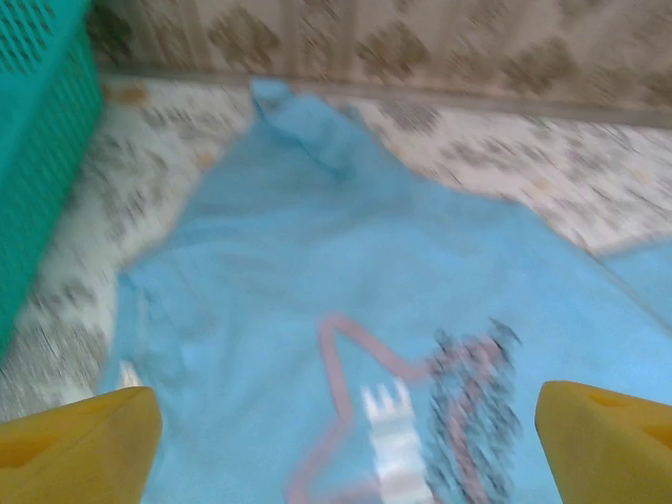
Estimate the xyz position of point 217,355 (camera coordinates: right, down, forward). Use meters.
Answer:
(-0.089, 0.075, 0.297)

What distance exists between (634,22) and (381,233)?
277 mm

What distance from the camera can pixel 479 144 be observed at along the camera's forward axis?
14.96 inches

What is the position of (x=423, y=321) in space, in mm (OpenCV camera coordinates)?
(65, 53, 314)

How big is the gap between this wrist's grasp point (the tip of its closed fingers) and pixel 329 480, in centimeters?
21.2

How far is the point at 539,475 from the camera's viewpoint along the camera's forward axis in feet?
0.910

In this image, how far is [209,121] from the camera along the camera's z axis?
1.229 feet

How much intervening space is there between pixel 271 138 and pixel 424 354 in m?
0.229

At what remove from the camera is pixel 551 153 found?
0.380m

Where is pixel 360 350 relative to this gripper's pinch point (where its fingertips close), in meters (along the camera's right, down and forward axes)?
(0.014, 0.038, 0.210)

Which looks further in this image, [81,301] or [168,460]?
[81,301]

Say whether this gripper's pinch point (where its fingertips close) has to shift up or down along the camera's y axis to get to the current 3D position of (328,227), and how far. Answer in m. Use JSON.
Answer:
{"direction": "up", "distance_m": 0.055}

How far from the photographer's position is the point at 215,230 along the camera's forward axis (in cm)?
33.3

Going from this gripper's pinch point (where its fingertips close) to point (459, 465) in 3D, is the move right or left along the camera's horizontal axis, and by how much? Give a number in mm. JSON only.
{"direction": "right", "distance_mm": 80}

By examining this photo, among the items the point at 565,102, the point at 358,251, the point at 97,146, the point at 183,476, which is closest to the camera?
the point at 183,476

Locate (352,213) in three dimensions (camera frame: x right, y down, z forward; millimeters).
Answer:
(11, -33, 346)

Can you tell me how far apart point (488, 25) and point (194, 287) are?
1.086 feet

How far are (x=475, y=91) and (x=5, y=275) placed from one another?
43.2 centimetres

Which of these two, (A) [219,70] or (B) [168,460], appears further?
(A) [219,70]

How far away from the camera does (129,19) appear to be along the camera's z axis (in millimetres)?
373

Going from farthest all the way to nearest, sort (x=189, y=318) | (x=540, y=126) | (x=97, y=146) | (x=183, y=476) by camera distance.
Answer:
(x=540, y=126)
(x=97, y=146)
(x=189, y=318)
(x=183, y=476)

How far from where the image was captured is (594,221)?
356 mm

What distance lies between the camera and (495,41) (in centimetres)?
36.5

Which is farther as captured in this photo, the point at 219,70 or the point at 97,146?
the point at 219,70

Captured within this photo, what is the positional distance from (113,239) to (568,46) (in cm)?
42.7

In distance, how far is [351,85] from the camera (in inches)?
16.00

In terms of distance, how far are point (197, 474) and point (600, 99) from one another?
1.624ft
